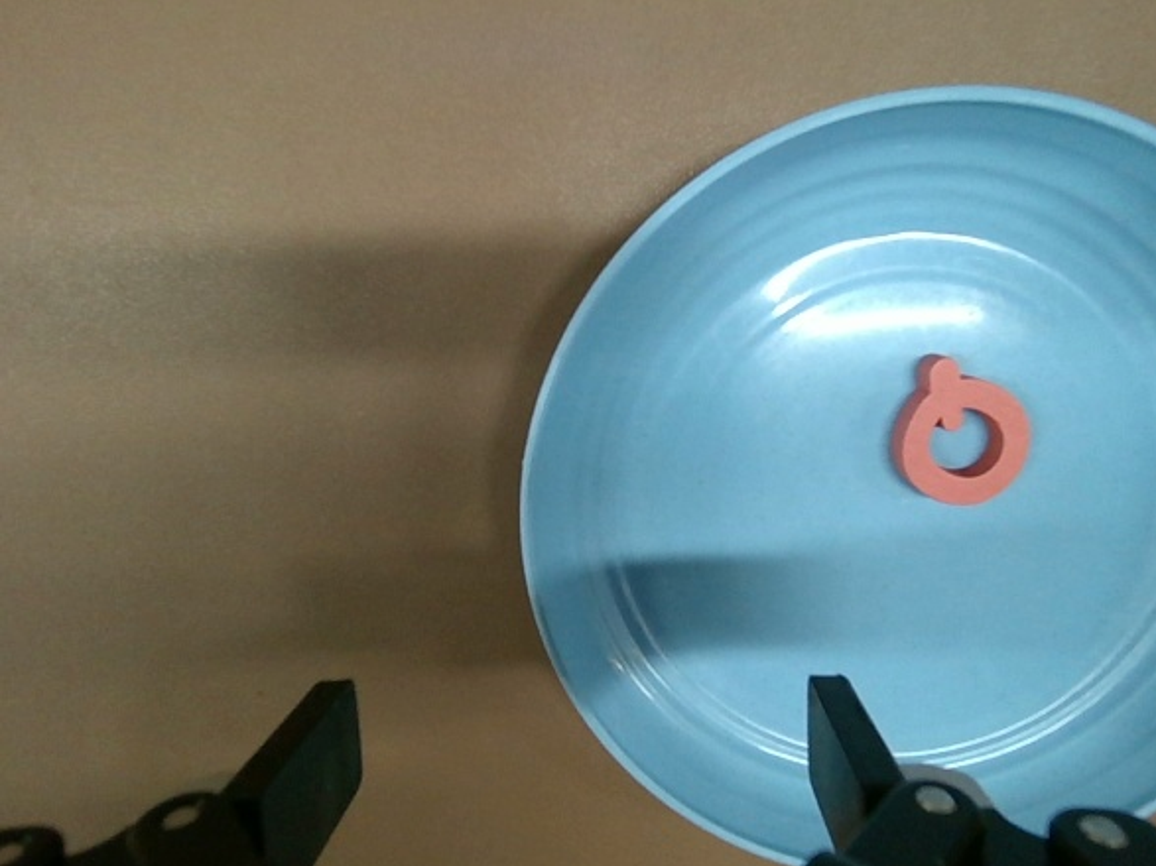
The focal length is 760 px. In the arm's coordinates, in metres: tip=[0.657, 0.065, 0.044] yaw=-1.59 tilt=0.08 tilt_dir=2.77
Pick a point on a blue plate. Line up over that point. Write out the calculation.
Blue plate: pixel (1048, 638)
Spot straight below the gripper: (593, 621)
Offset right in the picture: about 0.123 m
Offset up in the picture: about -0.012 m
Picture right, in the arm's axes = (cos(yaw), sin(yaw)) = (cos(-1.59), sin(-1.59)) = (-0.019, -1.000)
Picture up, in the arm's axes = (-sin(yaw), cos(yaw)) = (1.000, -0.019)
Move = offset right * picture right + offset up * picture up = 0.123 * (-0.019, -1.000) + (-0.012) * (1.000, -0.019) = (-0.014, -0.123) m
Target = tip + move = (0.657, 0.065) + (-0.014, -0.123) = (0.643, -0.058) m
Distance to move = sqrt((-0.014)^2 + (-0.123)^2) = 0.124 m
Lined up before the move (within 0.02 m)? 0.124 >= 0.02, so no
